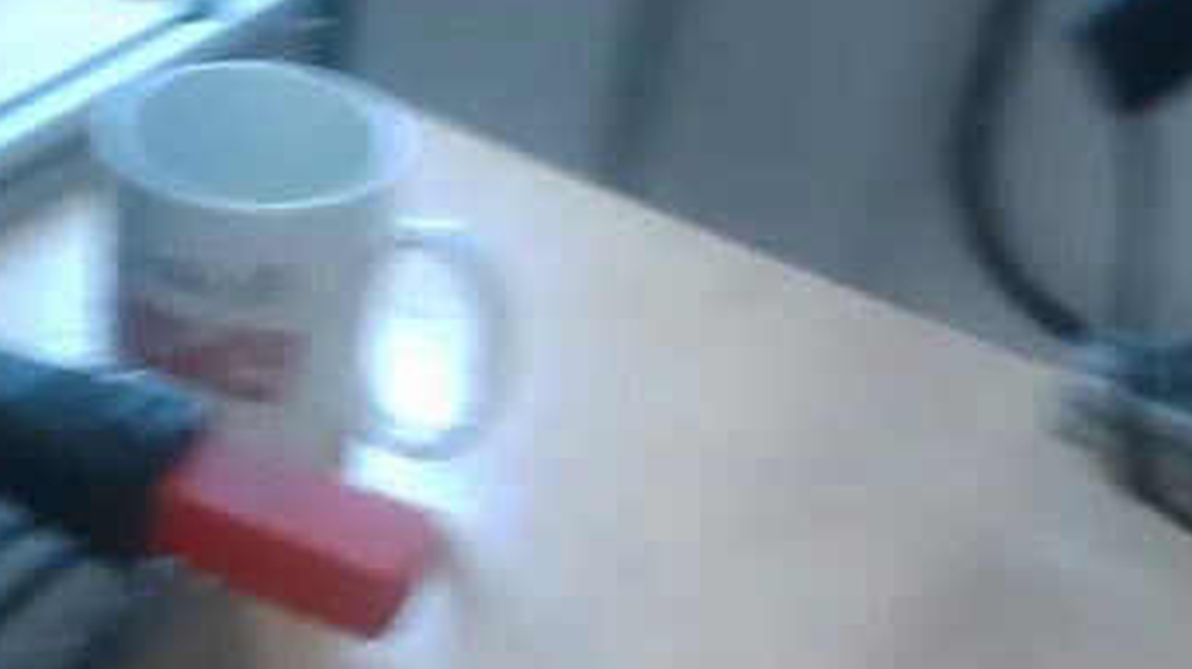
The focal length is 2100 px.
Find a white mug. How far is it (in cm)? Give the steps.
Location: (254, 168)
Edges: (116, 279), (482, 246)
Span in pixels = sqrt((482 - 116)^2 + (279 - 246)^2) = 367 px
Physical span: about 10.0 cm
Depth = focal length * physical span / span in pixels = 2100 * 10.0 / 367 = 57.2 cm
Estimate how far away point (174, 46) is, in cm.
74.6
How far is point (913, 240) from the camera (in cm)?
154.2
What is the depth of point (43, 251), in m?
0.69
